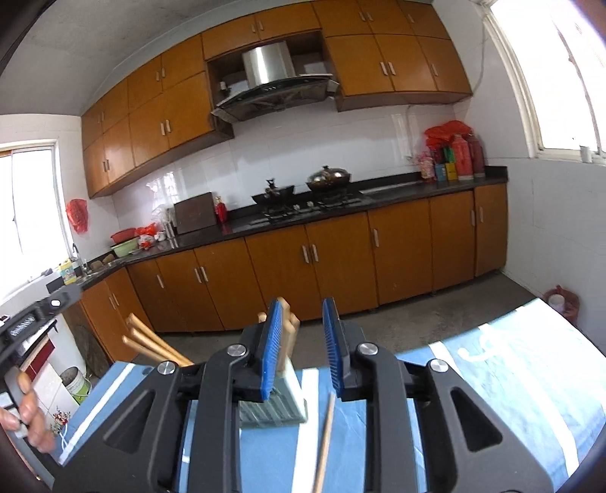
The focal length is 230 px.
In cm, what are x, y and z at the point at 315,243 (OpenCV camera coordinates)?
(7.4, -1.9, 139.5)

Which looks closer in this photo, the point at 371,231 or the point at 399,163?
the point at 371,231

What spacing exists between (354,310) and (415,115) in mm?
1678

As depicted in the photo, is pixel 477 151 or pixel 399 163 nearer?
pixel 477 151

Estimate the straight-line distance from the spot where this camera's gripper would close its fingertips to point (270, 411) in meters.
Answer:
0.27

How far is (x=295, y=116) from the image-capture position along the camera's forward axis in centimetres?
169.7

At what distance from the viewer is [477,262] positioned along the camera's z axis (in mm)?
1361

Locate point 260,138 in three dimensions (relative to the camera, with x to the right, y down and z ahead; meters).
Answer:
(-0.350, -0.886, 1.765)

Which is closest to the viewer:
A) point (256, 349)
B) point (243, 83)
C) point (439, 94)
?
point (256, 349)

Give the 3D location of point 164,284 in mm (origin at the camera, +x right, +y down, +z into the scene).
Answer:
(-1058, 288, 1549)

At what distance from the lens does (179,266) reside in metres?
1.49

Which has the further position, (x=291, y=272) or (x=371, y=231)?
(x=291, y=272)

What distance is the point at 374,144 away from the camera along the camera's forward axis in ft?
5.64

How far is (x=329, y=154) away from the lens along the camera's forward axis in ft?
5.80

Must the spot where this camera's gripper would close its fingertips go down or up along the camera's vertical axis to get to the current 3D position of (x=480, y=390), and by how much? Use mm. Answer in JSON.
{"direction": "down", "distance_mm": 201}

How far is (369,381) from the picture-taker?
6.8cm

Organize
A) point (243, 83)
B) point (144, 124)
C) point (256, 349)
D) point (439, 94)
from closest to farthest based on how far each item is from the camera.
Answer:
point (256, 349), point (439, 94), point (144, 124), point (243, 83)

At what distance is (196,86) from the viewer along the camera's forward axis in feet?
4.28

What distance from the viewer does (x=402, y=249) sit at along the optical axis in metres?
1.38

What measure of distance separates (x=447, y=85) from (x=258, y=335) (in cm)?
200.3

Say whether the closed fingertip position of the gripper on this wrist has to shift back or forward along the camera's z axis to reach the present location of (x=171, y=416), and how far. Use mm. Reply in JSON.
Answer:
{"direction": "back", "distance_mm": 78}

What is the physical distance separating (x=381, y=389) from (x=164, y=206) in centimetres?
236.2

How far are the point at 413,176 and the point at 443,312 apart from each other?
1118 millimetres

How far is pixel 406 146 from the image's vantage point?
169.9 centimetres

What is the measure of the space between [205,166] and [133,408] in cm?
211.8

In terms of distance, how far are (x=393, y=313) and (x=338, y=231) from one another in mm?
681

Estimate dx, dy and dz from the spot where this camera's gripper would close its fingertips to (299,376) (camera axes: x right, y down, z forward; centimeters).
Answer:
(-0.8, 21.9, 28.5)
